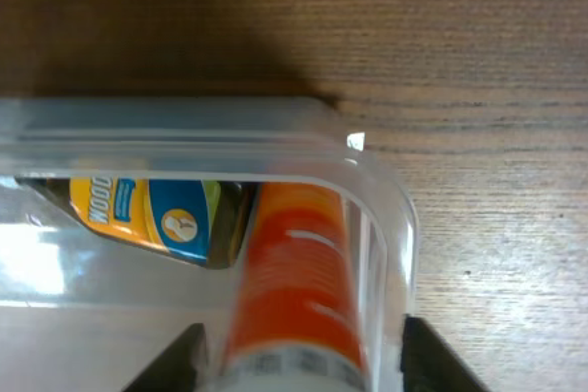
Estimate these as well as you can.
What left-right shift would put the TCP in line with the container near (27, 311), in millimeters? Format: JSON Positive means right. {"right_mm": -147}
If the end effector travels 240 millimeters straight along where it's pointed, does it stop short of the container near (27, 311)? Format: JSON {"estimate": false}
